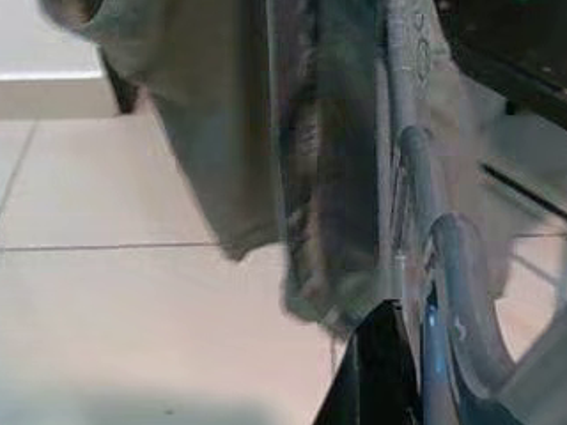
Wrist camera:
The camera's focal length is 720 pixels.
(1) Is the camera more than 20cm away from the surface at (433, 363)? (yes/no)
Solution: No
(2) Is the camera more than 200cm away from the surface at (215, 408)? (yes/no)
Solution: No
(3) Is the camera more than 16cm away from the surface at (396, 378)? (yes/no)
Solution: No
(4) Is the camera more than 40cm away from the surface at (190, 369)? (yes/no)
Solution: Yes
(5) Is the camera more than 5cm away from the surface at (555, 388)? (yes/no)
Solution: Yes
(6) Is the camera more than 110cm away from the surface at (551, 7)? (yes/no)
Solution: No
